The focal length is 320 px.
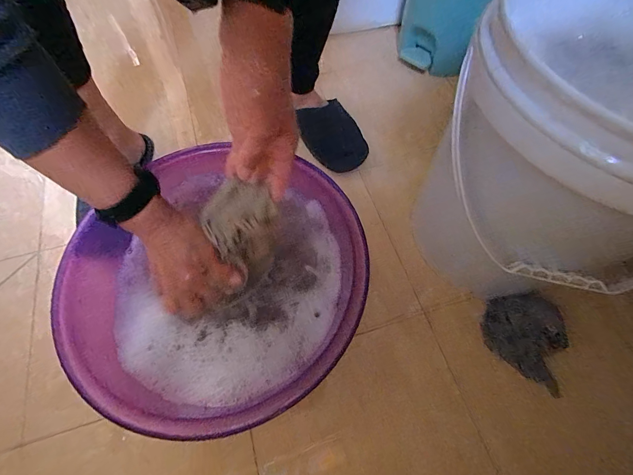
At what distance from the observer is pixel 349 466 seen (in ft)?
1.327

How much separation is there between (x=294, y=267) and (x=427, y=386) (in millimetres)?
257

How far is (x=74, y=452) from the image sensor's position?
1.355 ft

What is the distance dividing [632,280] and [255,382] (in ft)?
1.382

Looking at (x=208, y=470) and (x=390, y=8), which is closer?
(x=208, y=470)

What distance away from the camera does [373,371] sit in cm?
46.2

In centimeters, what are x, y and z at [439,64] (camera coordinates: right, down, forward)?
(27.7, -39.1, 71.2)

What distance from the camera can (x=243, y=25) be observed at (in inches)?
10.13

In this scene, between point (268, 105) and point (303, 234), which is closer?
point (268, 105)

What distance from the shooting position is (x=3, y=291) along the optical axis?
513mm

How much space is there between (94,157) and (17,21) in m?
0.107

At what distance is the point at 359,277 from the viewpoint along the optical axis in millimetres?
385

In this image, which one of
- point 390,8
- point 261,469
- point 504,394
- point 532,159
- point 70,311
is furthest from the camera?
point 390,8

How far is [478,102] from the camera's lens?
29.2cm

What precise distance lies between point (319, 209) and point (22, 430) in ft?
1.659

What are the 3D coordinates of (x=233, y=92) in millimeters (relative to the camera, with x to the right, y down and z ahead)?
(-77, -134, 291)

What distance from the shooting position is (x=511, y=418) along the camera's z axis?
435 mm

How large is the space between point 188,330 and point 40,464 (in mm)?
259

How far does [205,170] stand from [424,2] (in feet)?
1.996

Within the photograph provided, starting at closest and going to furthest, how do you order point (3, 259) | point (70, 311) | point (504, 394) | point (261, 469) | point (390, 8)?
1. point (70, 311)
2. point (261, 469)
3. point (504, 394)
4. point (3, 259)
5. point (390, 8)

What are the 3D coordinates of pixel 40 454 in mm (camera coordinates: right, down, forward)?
(-363, 285, 413)

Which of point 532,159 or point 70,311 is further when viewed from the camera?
point 70,311

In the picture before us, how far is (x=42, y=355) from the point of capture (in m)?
0.463
